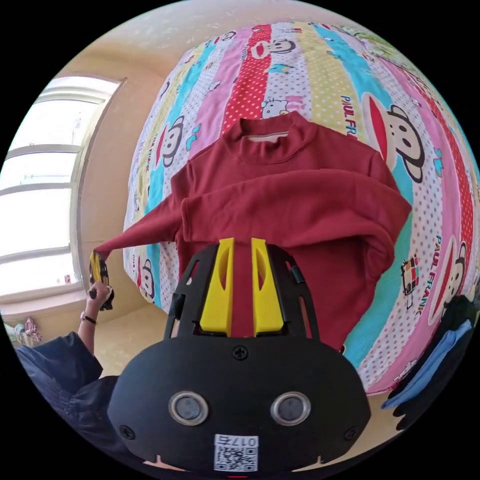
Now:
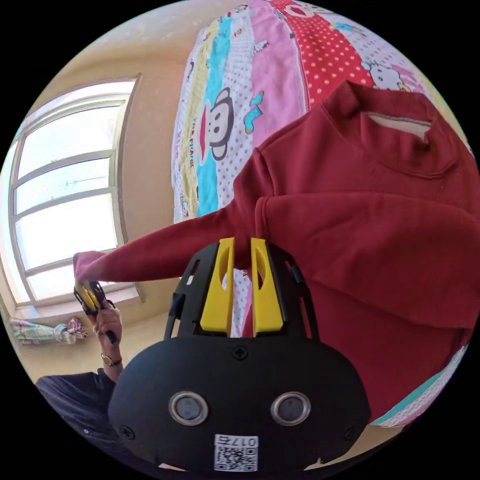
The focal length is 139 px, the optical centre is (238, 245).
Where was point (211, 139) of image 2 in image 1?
[164, 152]
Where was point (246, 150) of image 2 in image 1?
[184, 161]
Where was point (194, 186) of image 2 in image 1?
[147, 186]
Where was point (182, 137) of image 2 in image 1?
[144, 147]
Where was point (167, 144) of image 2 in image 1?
[130, 149]
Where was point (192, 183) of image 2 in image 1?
[145, 183]
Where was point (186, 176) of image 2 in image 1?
[141, 177]
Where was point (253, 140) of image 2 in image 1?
[188, 155]
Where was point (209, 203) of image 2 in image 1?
[155, 198]
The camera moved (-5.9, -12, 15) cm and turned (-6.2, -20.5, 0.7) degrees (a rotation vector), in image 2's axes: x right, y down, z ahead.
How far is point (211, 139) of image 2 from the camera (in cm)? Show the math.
Same point in image 1: (164, 152)
Lens distortion: too large to triangulate
Depth by eye ~ 33.3 cm
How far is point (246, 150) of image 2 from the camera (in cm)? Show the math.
Same point in image 1: (184, 161)
Lens distortion: too large to triangulate
Depth by eye ~ 25.8 cm
